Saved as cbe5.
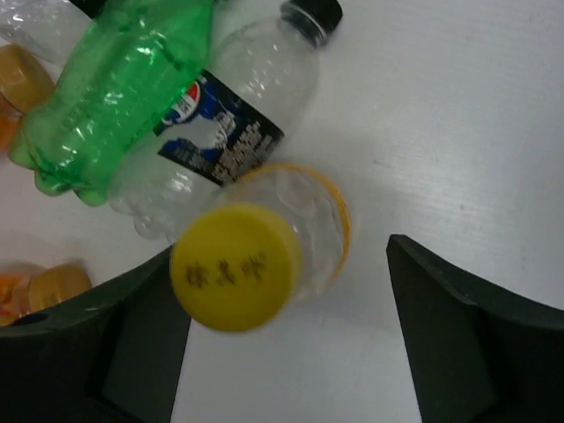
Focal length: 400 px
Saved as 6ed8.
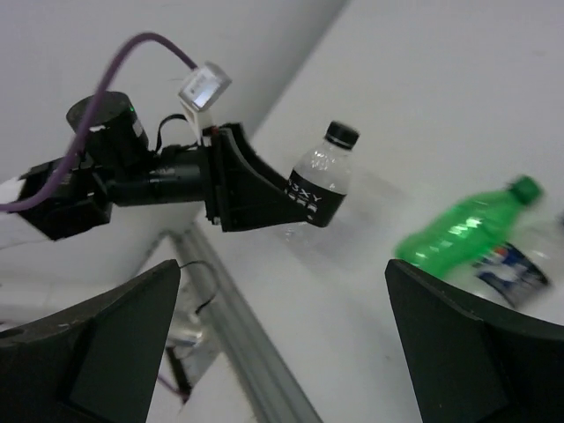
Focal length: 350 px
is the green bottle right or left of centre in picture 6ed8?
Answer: Right.
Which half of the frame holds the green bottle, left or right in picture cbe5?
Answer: Left.
